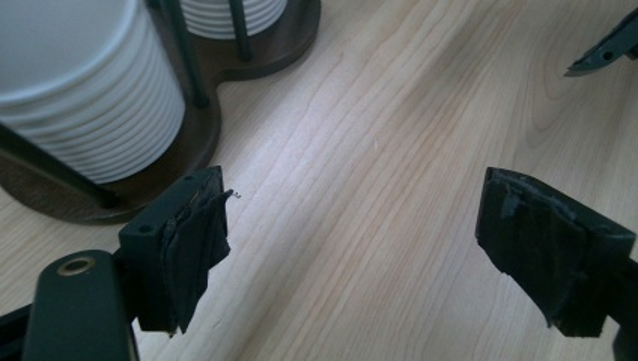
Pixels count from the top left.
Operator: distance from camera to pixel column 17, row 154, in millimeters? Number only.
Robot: 90
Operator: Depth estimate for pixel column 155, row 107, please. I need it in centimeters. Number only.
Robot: 13.5
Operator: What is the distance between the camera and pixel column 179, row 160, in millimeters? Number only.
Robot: 157
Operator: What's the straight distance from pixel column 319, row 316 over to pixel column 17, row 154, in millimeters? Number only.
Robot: 124
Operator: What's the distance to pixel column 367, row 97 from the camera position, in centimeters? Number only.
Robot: 19.7
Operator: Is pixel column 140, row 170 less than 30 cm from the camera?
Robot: Yes.
